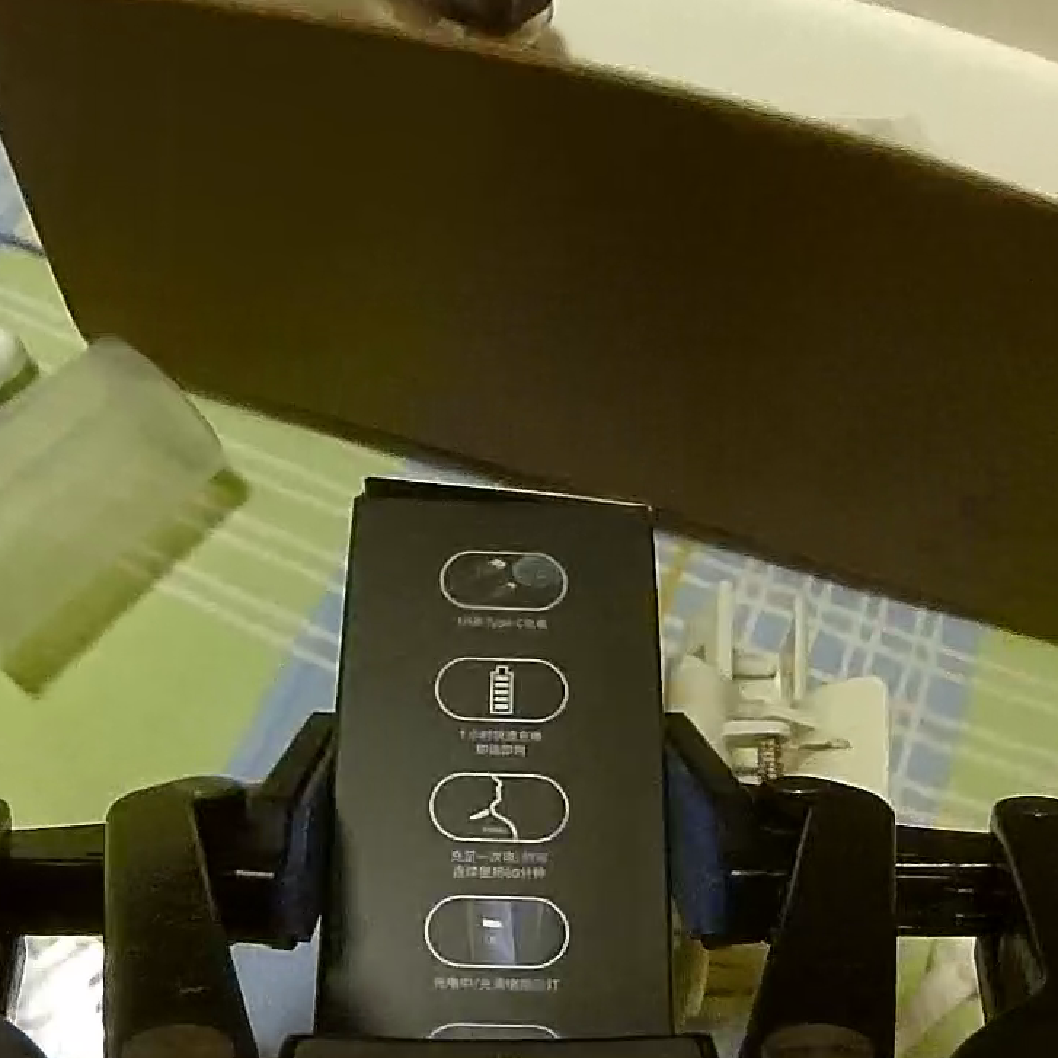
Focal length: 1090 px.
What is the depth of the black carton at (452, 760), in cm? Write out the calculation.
True size: about 3.7 cm
Edge pixels: (337, 758), (663, 765)
Size in the image = sqrt((663 - 337)^2 + (765 - 758)^2) = 326 px
Depth = focal length * true size / size in the image = 1090 * 3.7 / 326 = 12.4 cm
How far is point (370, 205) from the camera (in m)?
0.195
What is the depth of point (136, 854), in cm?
8.1
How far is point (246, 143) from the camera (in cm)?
19.1
